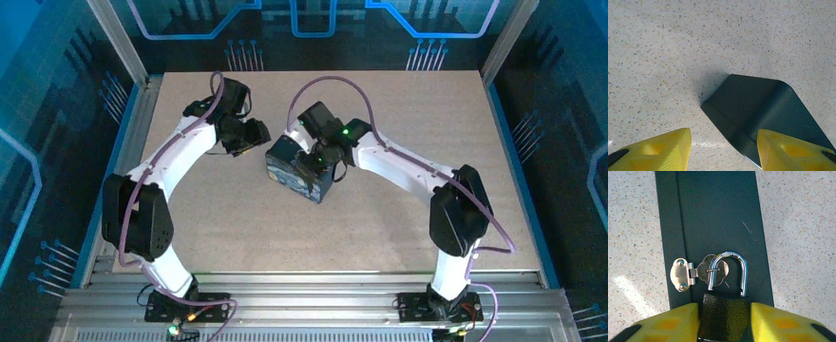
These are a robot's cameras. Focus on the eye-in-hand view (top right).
**Question:** how far till the fingertips are even with the box at pixel 757,107
1: 0.039 m 2: 0.057 m
**Answer:** 1

**Question:** Looking at the image, how far left or right of the fingertips is the box at pixel 757,107?
1: right: 0.031 m 2: left: 0.031 m
**Answer:** 1

